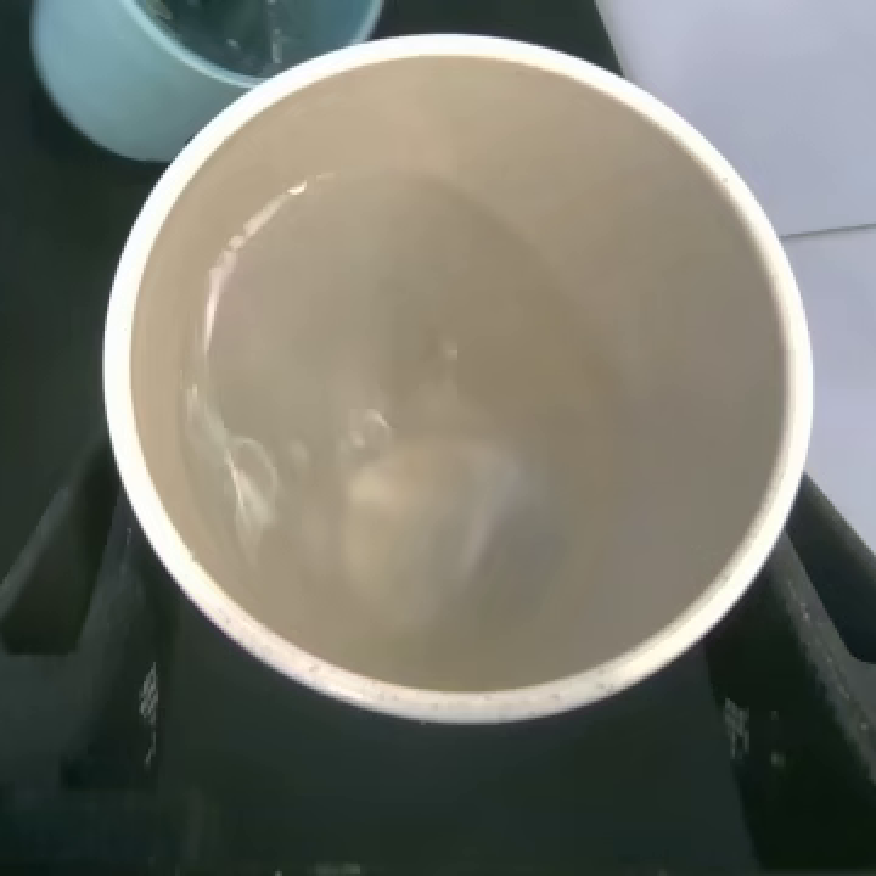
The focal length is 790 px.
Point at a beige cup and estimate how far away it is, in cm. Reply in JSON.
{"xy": [405, 203], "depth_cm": 10.9}
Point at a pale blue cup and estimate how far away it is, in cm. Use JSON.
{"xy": [132, 86], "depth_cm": 19.3}
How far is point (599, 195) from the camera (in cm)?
9.9
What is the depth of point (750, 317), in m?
0.087
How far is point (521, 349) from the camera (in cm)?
12.2
